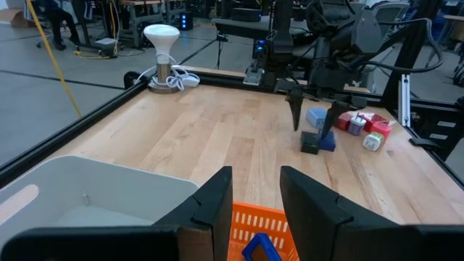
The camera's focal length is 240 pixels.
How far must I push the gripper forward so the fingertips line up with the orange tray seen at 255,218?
Roughly 5.0 inches.
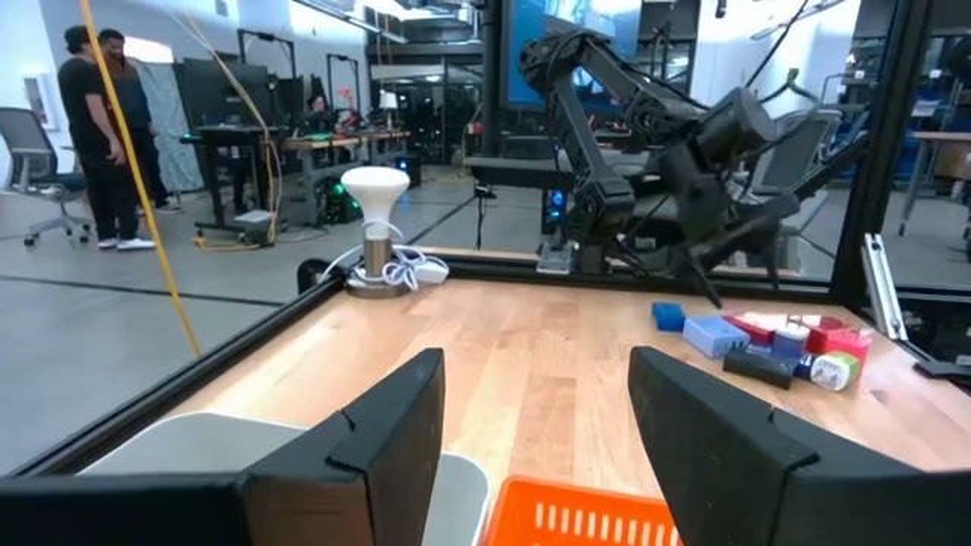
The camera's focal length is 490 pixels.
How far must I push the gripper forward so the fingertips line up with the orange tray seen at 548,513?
Roughly 4.0 inches.
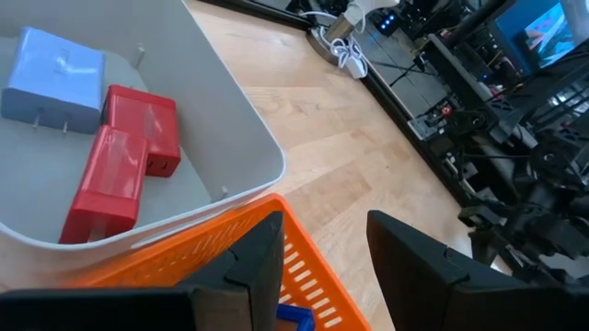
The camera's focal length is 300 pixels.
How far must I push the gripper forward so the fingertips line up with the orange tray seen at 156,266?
Roughly 1.0 inches.
